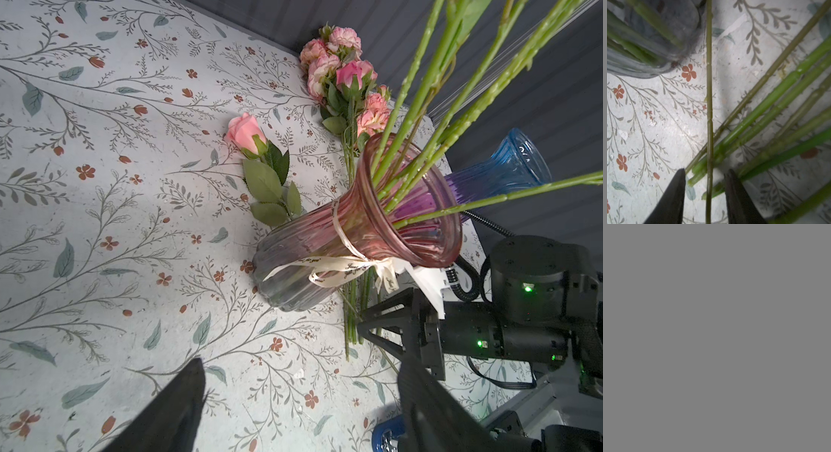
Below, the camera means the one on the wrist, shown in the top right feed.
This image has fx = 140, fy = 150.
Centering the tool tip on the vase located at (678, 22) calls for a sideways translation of 1.5 centimeters left.
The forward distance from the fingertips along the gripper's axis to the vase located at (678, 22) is 3.2 centimeters.
